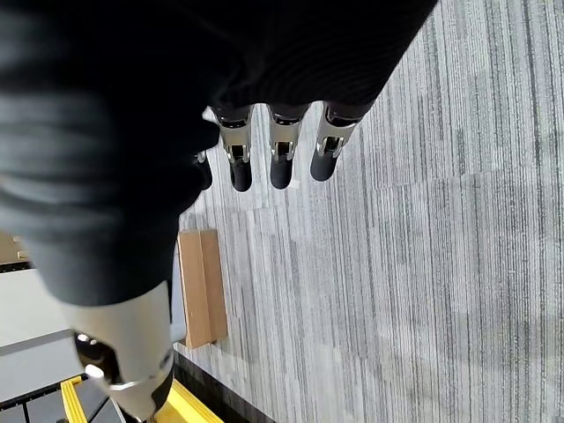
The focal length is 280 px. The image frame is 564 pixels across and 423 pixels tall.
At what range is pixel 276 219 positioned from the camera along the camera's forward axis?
82.3cm

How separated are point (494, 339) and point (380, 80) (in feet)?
1.96

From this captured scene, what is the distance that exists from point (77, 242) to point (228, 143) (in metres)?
0.11

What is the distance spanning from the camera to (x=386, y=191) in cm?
57.7

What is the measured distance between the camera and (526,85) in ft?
1.34

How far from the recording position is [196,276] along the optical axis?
3.370 feet

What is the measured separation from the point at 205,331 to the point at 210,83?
3.642ft

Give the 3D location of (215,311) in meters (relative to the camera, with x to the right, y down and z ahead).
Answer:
(-0.205, 0.334, 1.073)

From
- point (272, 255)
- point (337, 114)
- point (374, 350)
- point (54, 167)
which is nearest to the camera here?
point (54, 167)

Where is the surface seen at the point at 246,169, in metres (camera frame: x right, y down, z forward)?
(-0.014, -0.035, 0.176)

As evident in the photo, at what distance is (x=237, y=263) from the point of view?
39.41 inches

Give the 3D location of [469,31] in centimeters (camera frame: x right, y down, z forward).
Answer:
(31.7, -30.6, 43.6)

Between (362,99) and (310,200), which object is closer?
(362,99)

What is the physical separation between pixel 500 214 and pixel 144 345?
0.57 m

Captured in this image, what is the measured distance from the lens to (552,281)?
0.42 metres

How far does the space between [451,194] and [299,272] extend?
1.395ft

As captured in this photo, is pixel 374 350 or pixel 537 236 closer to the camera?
pixel 537 236

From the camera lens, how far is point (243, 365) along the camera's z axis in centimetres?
106.1

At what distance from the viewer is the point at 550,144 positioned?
0.40 m

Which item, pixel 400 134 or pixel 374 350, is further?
pixel 374 350

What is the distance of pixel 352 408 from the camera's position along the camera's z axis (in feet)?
2.41

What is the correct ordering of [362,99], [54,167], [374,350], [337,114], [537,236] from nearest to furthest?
[54,167] < [362,99] < [337,114] < [537,236] < [374,350]

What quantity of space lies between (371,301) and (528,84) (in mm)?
477
